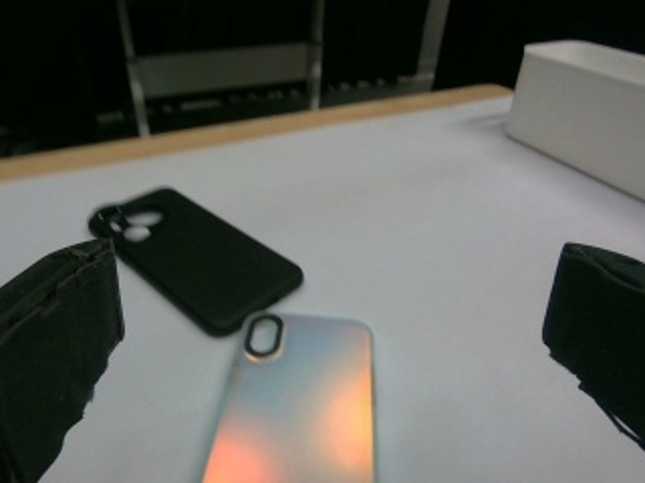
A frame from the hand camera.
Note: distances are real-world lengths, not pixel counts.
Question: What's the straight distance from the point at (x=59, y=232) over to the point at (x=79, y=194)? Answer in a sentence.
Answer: Taking depth into account, the point at (x=59, y=232) and the point at (x=79, y=194) are 57 mm apart.

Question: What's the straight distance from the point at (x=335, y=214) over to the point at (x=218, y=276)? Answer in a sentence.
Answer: Taking depth into account, the point at (x=335, y=214) and the point at (x=218, y=276) are 125 mm apart.

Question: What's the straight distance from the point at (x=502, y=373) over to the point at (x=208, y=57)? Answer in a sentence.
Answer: Taking depth into account, the point at (x=502, y=373) and the point at (x=208, y=57) are 1716 mm apart.

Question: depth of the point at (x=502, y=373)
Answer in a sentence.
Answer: Measured from the camera, the point at (x=502, y=373) is 248 mm away.

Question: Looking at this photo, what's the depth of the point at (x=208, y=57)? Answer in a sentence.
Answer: The range from the camera to the point at (x=208, y=57) is 1671 mm.

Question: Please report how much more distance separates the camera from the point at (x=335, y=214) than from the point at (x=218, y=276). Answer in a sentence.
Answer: From the camera, the point at (x=335, y=214) is more distant than the point at (x=218, y=276) by 86 mm.

